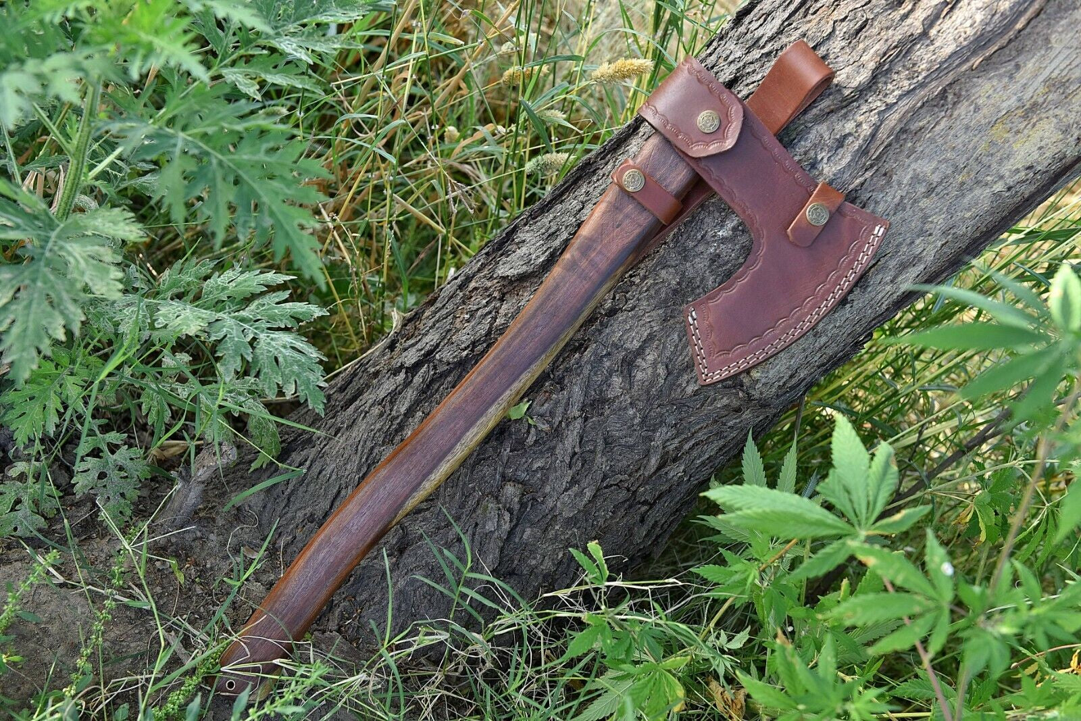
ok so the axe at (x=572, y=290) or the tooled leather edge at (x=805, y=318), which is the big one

the axe

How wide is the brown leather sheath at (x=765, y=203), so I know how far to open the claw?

0.132 meters

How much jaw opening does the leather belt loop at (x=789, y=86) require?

0.030 meters

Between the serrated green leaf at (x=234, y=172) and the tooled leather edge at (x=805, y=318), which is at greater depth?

the tooled leather edge

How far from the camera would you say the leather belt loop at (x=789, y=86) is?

0.666 meters

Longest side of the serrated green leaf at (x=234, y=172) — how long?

0.126 meters

